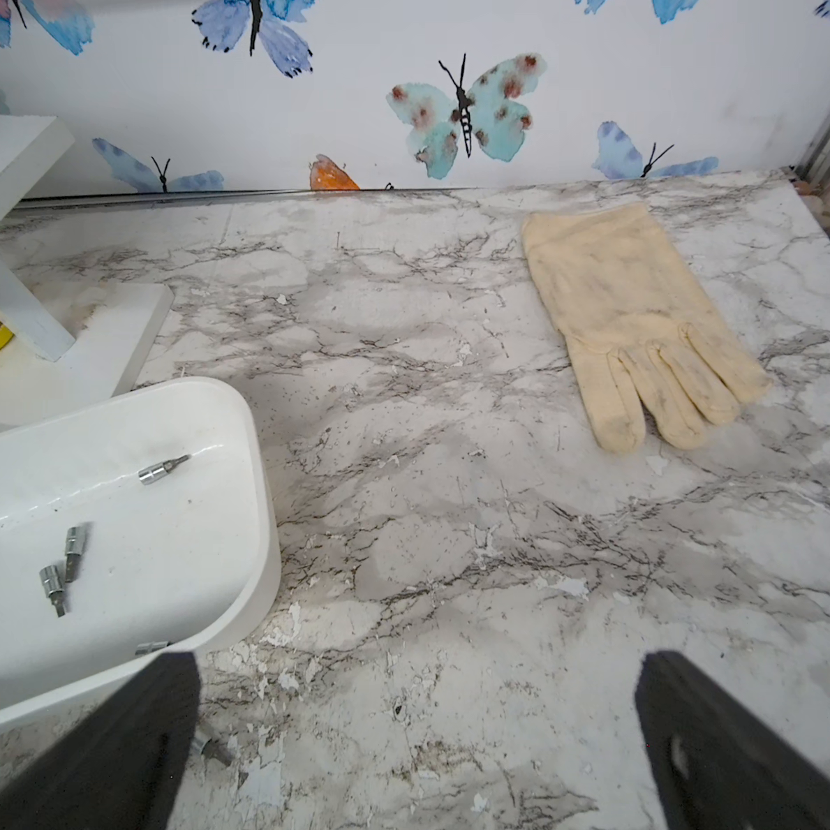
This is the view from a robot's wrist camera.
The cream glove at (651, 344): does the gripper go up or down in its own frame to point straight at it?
It's down in the gripper's frame.
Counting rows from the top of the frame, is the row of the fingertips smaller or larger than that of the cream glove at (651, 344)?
The row number is larger for the fingertips.
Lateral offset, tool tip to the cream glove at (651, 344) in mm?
Something like 191 mm right.
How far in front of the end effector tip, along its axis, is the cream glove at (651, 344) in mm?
294 mm or so.
